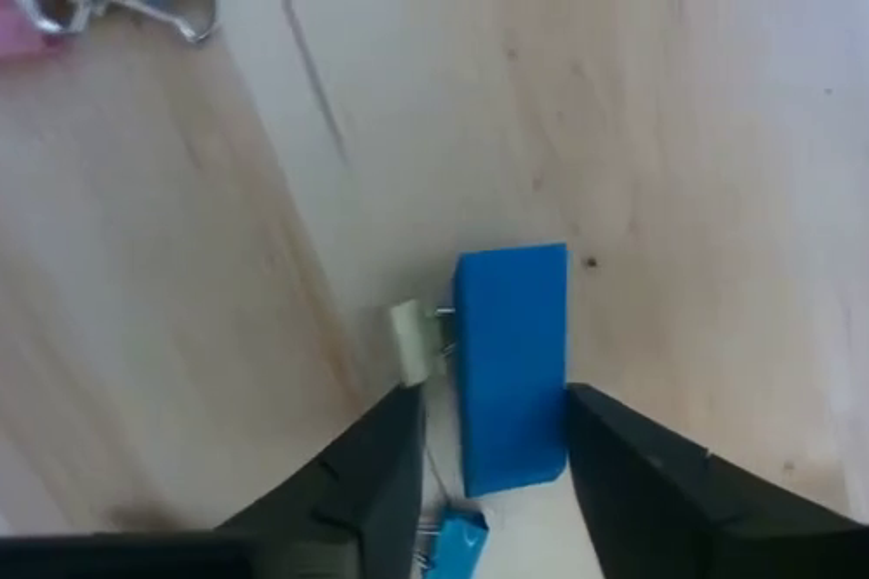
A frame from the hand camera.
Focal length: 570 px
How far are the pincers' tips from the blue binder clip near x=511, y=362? Around 1.8 cm to the blue binder clip near x=511, y=362.
